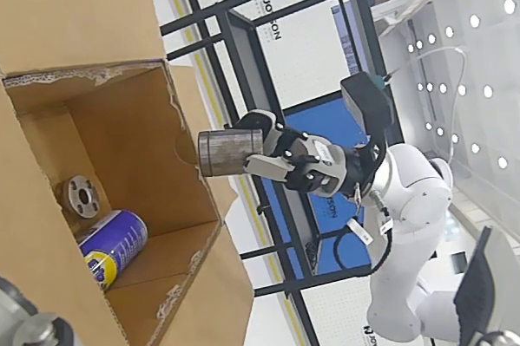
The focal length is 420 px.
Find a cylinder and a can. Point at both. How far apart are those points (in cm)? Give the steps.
Cylinder: at (221, 151), depth ≈ 44.9 cm
Can: at (114, 244), depth ≈ 48.2 cm
Gap in the image plane ≈ 16.6 cm
Depth gap = 48.2 − 44.9 = 3.3 cm
Distance = √(gap in the image plane² + depth gap²) = √(16.6² + 3.3²) = 16.9 cm
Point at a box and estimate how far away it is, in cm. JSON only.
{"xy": [90, 27], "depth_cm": 36.2}
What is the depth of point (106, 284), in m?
0.45
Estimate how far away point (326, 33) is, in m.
3.00
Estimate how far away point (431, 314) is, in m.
0.63
